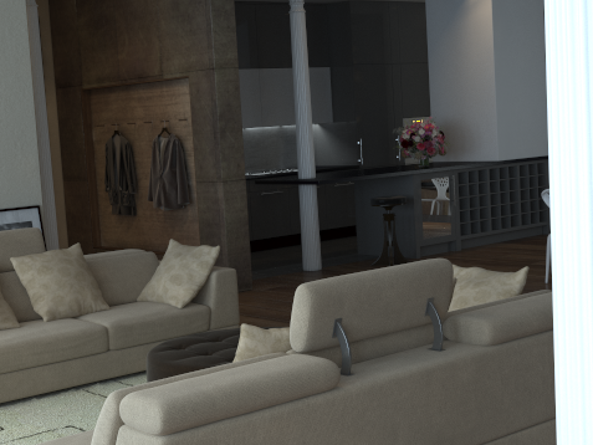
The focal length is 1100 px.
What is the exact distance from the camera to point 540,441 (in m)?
4.59

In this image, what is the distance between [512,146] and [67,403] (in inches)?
299

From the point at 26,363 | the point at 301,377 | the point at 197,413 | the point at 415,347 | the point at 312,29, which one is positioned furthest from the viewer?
the point at 312,29

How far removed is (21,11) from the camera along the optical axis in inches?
338

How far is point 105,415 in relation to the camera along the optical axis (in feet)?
11.9

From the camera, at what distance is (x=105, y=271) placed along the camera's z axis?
730 centimetres

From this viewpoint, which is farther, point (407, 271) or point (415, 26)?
point (415, 26)

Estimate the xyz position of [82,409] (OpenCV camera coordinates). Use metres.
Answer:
(-1.18, 1.03, 6.07)

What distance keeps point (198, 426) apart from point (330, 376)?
55 centimetres

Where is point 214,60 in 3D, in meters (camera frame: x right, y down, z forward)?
(-0.73, -1.44, 9.80)

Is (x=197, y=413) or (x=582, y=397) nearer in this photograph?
(x=582, y=397)

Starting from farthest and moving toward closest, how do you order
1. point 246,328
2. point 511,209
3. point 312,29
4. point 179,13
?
point 312,29
point 511,209
point 179,13
point 246,328

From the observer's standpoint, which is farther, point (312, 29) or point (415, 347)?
point (312, 29)

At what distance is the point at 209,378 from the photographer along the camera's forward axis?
12.0 ft

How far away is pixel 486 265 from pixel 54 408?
574 cm

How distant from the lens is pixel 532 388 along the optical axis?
4.55m

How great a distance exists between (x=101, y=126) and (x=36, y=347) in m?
5.48

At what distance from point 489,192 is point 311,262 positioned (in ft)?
8.05

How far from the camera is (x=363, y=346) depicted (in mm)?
4281

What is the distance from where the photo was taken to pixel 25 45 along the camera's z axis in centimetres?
862

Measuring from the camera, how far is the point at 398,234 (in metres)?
11.8

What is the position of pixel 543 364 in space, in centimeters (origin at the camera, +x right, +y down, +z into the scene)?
(103, 59, 459)

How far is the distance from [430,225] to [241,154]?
2.69 m
